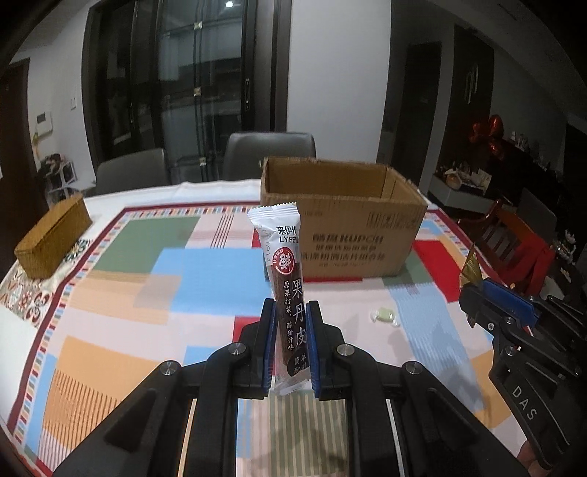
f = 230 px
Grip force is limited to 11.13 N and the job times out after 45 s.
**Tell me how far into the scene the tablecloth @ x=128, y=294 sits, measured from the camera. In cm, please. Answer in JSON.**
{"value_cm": 30.8}

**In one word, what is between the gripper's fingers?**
Packet

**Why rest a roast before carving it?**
To keep its juices in

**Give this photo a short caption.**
Robot gripper with a snack packet

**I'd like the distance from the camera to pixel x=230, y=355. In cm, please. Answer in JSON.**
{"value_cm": 7.4}

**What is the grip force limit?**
11.13 N

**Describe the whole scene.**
A black gripper is over a table with a colourful patchwork-style cloth, with a long printed packet between its fingers. An open cardboard box stands towards the back, and a second robot arm reaches in from the right. Chairs and dark-framed glass doors are in the background.

